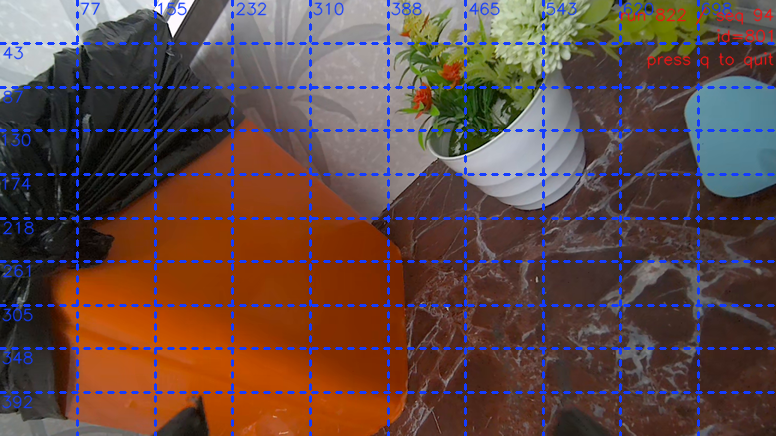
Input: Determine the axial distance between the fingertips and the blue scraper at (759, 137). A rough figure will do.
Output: 18cm.
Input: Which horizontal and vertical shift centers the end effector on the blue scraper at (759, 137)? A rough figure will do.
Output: Right: 27cm and up: 3cm.
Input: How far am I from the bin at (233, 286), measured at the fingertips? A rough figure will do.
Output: 21cm.
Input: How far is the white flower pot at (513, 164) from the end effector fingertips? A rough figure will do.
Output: 26cm.
